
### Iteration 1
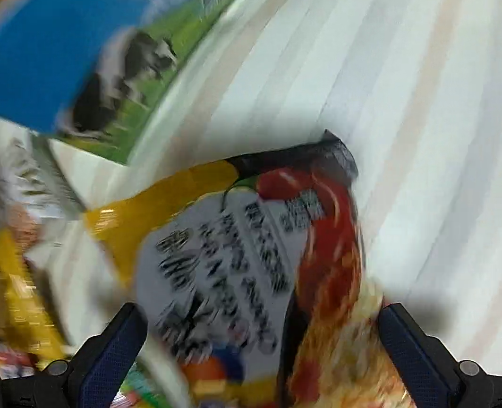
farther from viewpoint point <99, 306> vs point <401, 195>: point <99, 306>
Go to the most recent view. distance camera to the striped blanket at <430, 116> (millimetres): 123

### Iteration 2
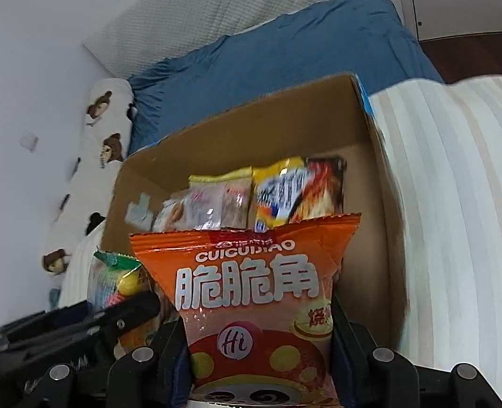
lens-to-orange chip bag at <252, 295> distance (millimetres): 90
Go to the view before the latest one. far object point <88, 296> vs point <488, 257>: point <88, 296>
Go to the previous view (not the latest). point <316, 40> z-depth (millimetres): 143
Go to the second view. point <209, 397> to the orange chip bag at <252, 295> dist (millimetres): 41
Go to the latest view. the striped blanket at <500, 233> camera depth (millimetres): 207
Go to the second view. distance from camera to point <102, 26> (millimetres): 1325
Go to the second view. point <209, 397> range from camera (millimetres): 83
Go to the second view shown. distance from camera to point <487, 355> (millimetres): 172
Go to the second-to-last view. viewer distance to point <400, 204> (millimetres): 125
